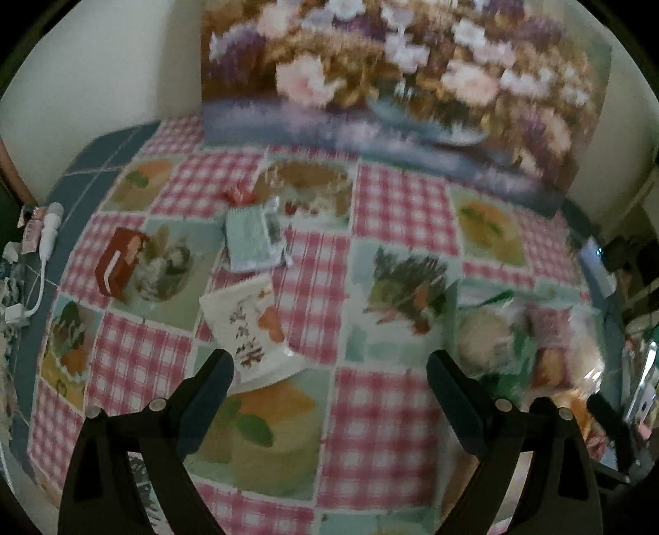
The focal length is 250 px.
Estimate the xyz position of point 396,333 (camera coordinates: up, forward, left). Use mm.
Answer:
(-44, 209, -58)

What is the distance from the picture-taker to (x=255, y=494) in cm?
14.1

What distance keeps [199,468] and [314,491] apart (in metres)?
0.094

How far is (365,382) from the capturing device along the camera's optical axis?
0.621ft

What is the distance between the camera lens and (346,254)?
23.9 cm

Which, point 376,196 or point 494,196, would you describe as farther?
point 494,196

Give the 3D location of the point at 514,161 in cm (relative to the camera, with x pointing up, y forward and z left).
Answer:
(17.5, 25.9, -26.8)

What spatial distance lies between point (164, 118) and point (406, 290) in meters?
0.541

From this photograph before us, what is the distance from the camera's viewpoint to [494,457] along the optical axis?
4.4 cm

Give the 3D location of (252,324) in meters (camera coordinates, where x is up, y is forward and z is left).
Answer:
(-0.031, 0.184, 0.057)

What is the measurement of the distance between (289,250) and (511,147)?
0.331 m

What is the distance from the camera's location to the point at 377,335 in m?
0.207

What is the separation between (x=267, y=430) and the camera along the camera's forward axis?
16.7 centimetres

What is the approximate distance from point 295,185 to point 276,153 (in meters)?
0.073

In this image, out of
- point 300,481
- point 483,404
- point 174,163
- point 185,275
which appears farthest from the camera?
point 174,163

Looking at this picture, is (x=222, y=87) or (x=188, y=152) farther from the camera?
(x=188, y=152)

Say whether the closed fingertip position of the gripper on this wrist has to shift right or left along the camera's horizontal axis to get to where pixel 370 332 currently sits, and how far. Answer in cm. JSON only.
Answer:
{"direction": "right", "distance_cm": 3.5}

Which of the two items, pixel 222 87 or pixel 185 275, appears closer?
pixel 185 275

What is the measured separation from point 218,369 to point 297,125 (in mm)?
308

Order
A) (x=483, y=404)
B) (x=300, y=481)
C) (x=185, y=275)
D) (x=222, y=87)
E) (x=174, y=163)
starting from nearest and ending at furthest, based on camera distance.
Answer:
(x=483, y=404), (x=300, y=481), (x=185, y=275), (x=222, y=87), (x=174, y=163)

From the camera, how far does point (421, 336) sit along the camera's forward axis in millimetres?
209

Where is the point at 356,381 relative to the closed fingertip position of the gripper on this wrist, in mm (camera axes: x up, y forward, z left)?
(-44, 59, -22)

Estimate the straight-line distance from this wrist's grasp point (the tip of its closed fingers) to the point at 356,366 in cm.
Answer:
7.5

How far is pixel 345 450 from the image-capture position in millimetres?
164

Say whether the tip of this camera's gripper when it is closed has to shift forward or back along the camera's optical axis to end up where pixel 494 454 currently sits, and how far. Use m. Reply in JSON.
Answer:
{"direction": "back", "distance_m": 0.086}

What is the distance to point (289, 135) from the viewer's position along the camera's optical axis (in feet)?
0.967

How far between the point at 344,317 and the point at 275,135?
10.18 inches
